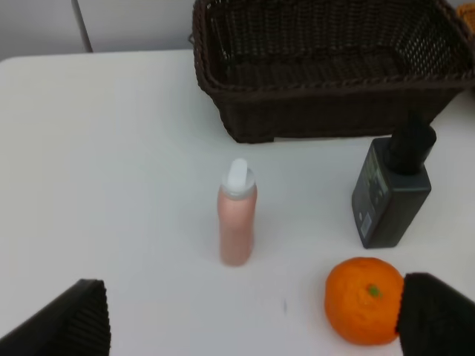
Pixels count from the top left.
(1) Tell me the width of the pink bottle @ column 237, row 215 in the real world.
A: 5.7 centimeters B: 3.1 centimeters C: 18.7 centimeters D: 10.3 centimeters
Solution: B
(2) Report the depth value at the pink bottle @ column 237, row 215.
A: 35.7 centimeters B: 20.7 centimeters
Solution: A
